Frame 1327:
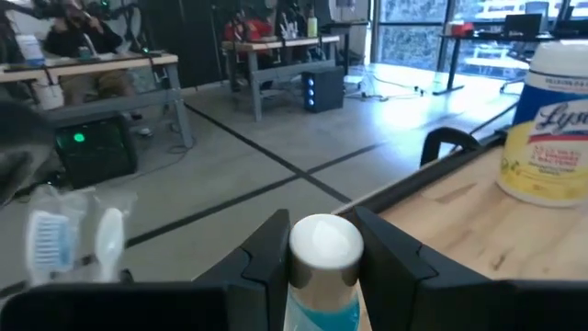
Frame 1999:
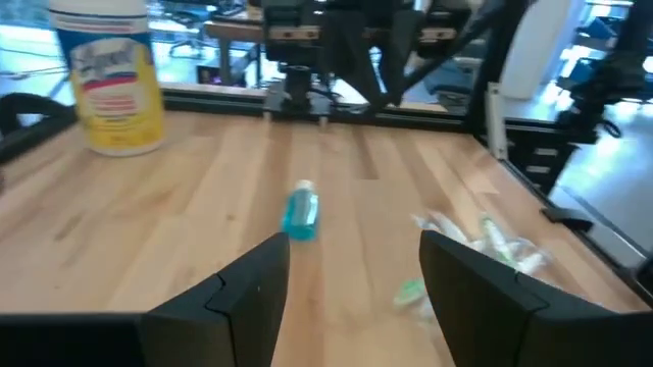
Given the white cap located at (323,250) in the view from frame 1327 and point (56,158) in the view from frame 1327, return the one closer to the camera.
Of the white cap located at (323,250) in the view from frame 1327 and point (56,158) in the view from frame 1327, the one in front from the camera's view is the white cap located at (323,250) in the view from frame 1327.
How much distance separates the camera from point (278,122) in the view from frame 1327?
Point (278,122) in the view from frame 1327 has a depth from the camera of 11.8 feet.
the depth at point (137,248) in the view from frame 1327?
Point (137,248) in the view from frame 1327 appears at a camera distance of 5.6 feet.
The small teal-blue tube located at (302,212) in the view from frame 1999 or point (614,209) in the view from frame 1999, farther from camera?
Comparing point (614,209) in the view from frame 1999 and the small teal-blue tube located at (302,212) in the view from frame 1999, the more distant object is point (614,209) in the view from frame 1999.
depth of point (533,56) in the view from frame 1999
From where the picture was taken, point (533,56) in the view from frame 1999 is about 11.7 feet away.
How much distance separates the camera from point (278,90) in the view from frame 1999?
Seen from the camera, point (278,90) in the view from frame 1999 lies at a depth of 2.3 feet.
